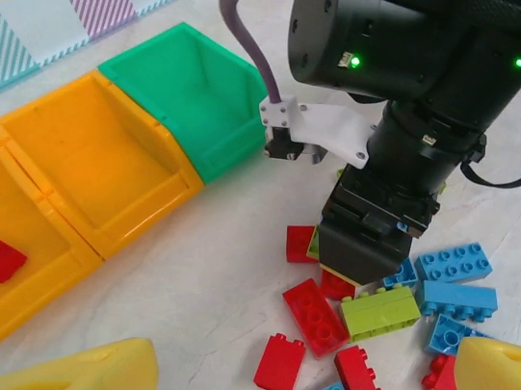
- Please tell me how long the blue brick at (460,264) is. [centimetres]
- I'd put the blue brick at (460,264) at 6.5 centimetres.
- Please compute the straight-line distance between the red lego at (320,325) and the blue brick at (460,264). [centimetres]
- About 14.8 centimetres apart.
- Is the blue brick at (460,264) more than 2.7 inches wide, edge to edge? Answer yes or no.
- No.
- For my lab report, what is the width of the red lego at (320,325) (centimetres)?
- I'd estimate 3.1 centimetres.
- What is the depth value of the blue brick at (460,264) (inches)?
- About 14.1 inches from the camera.
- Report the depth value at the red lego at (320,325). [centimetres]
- Somewhere near 32.6 centimetres.
